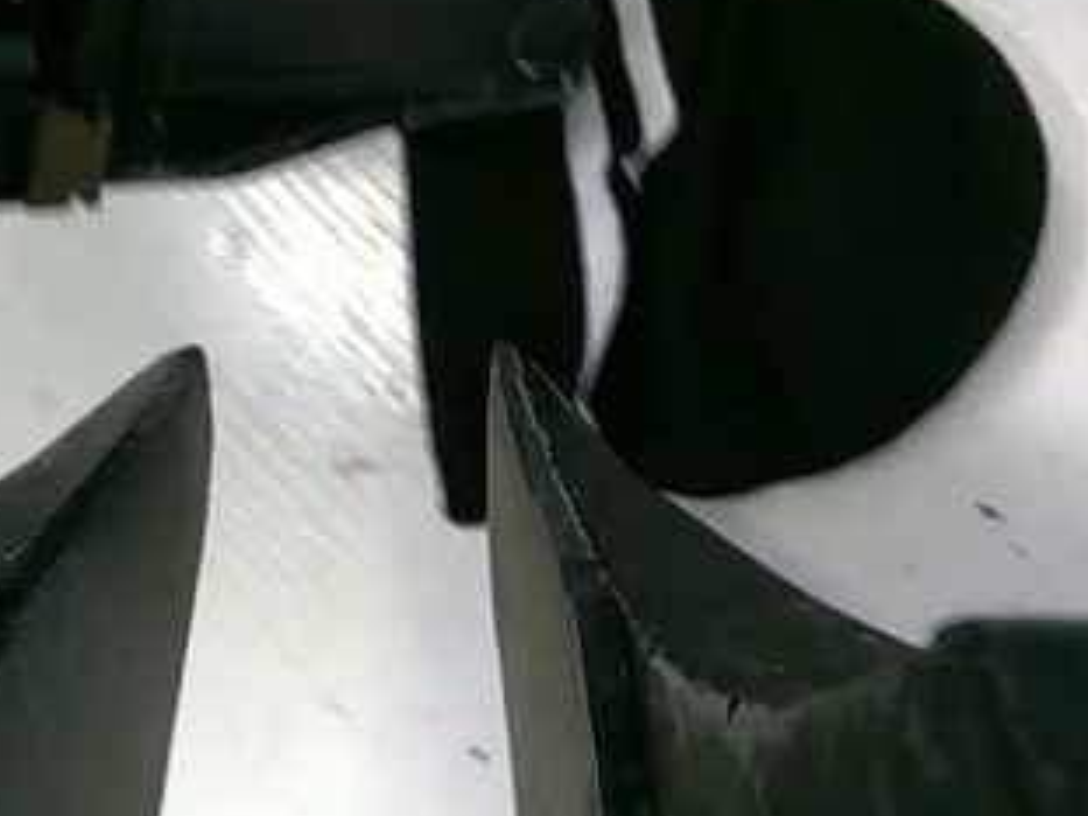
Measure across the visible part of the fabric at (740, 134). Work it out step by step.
Actual size ≈ 8.6 cm
Endpoints: (409, 167), (1026, 106)
Apparent size = sqrt((1026 - 409)^2 + (167 - 106)^2) = 620 px
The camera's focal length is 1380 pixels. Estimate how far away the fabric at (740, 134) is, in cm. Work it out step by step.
Distance = focal length * actual size / apparent size = 1380 * 8.6 / 620 = 19.1 cm
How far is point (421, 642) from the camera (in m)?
0.215
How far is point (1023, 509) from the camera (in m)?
0.186
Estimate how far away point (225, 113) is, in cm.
14.8
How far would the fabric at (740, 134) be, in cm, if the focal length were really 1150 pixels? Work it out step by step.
Distance = focal length * actual size / apparent size = 1150 * 8.6 / 620 = 16.0 cm
